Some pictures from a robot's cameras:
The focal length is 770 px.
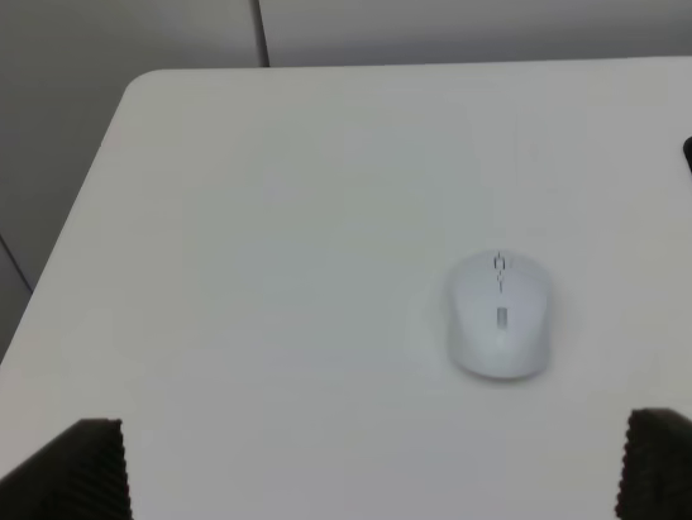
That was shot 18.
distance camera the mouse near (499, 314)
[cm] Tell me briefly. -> Around 45.1 centimeters.
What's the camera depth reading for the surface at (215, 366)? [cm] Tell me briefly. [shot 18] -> Roughly 45.3 centimeters.
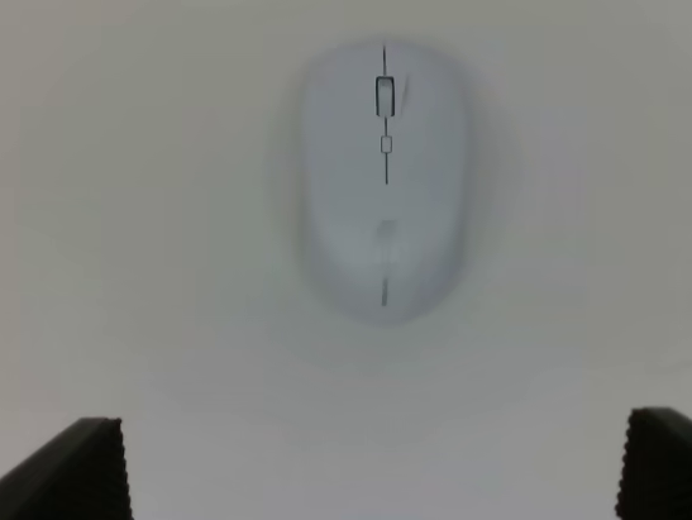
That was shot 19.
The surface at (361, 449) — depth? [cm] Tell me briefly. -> I'd estimate 28.1 centimeters.
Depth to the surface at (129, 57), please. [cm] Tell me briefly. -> Approximately 27.6 centimeters.
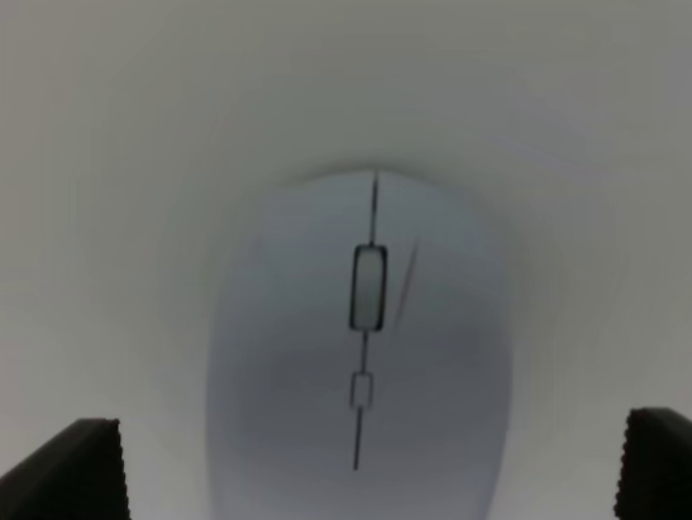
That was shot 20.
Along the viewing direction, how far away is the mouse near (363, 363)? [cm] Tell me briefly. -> That's 16.6 centimeters.
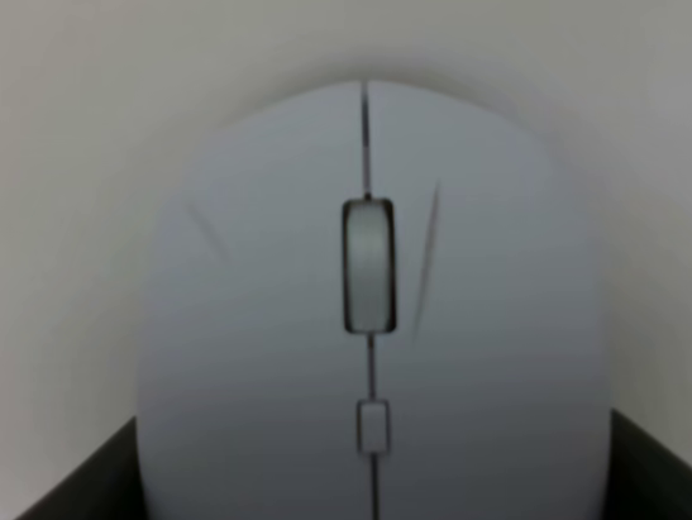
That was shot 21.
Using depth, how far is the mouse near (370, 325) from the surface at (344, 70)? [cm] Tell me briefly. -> Around 3.8 centimeters.
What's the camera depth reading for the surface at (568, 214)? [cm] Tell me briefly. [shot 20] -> 16.3 centimeters or so.
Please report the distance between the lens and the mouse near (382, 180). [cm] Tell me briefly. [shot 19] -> Looks like 27.8 centimeters.
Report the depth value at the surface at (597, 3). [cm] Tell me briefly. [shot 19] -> It's roughly 28.7 centimeters from the lens.
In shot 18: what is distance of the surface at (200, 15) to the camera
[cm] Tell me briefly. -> That's 66.5 centimeters.
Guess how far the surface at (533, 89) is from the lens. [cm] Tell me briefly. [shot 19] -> Depth: 28.6 centimeters.
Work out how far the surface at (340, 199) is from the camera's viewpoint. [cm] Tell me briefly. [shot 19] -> 27.8 centimeters, roughly.
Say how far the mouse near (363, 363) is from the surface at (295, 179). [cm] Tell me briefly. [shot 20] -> Straight line: 4.2 centimeters.
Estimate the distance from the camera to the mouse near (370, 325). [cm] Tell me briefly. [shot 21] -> Approximately 8.4 centimeters.
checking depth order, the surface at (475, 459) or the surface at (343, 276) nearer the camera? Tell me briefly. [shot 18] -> Should be the surface at (475, 459).
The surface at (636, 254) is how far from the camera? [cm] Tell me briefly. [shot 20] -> It's about 16.4 centimeters away.
